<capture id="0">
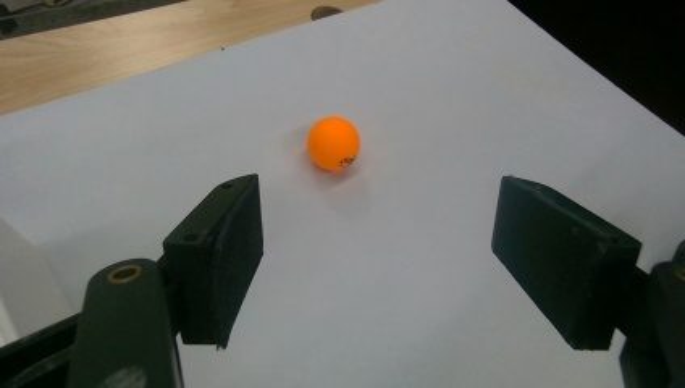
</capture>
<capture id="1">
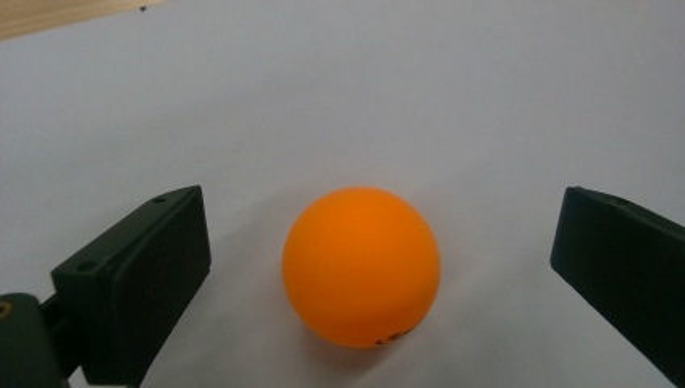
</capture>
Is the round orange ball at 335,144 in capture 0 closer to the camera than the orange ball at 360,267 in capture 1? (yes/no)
no
